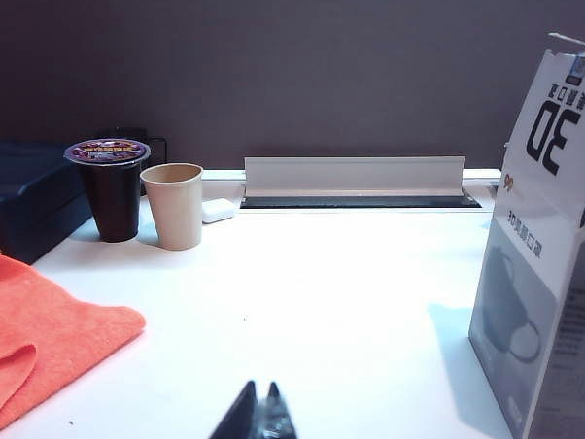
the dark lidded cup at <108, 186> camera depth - 529 millimeters.
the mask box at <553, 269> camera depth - 247 millimeters.
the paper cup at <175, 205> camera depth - 522 millimeters.
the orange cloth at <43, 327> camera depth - 406 millimeters.
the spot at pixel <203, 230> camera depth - 608 millimeters.
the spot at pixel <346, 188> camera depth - 750 millimeters.
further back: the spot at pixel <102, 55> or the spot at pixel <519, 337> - The spot at pixel <102, 55>.
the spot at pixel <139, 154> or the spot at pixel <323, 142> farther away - The spot at pixel <323, 142>.
